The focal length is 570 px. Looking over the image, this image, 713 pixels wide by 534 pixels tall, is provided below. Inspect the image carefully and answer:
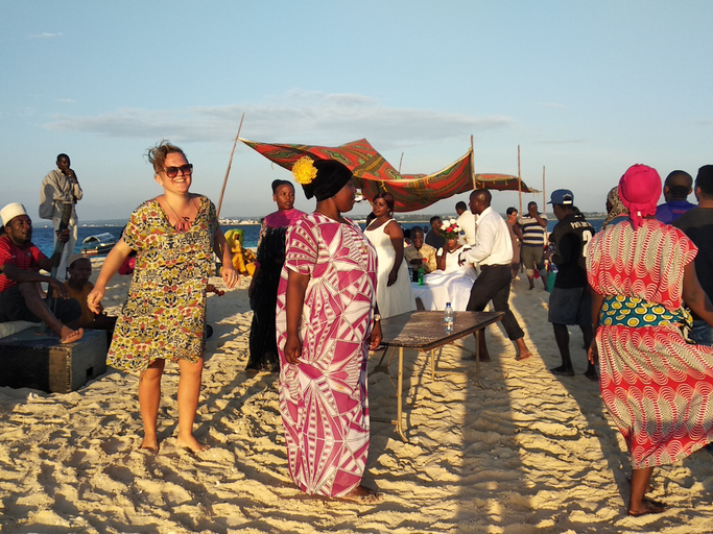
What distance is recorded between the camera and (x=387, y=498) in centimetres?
327

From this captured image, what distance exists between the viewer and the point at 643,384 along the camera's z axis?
2997 mm

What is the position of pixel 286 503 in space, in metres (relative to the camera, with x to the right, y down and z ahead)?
(-0.39, 1.32, 3.17)

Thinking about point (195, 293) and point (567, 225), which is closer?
point (195, 293)

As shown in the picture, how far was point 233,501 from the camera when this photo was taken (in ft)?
10.4

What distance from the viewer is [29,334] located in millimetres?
5442

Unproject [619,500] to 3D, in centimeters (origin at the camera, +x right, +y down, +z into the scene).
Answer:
(149, 133, 328)

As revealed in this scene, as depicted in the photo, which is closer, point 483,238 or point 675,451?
point 675,451

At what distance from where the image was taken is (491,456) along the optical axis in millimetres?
3891

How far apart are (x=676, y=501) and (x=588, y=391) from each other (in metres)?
2.18

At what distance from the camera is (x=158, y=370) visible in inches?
145

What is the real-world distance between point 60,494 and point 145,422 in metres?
0.71

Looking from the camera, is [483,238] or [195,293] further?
[483,238]

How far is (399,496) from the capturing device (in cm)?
329

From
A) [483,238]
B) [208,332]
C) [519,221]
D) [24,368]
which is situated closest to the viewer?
[24,368]

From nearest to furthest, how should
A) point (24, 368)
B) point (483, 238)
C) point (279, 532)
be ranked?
point (279, 532), point (24, 368), point (483, 238)

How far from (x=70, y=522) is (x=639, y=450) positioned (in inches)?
117

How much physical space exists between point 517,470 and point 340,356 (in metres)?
1.48

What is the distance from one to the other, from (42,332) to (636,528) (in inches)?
206

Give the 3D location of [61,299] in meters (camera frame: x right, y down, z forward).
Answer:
(-3.12, 0.35, 5.92)

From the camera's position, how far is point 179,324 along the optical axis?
3547 millimetres

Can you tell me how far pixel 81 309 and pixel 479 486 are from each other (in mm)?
4694

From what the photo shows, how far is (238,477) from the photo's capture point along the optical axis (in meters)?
3.47
